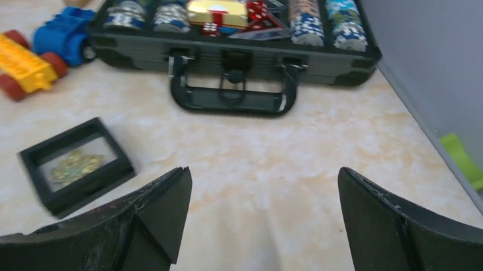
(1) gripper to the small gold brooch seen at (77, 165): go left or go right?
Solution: Left
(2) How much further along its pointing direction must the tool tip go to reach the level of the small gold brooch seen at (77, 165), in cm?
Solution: 6.0 cm
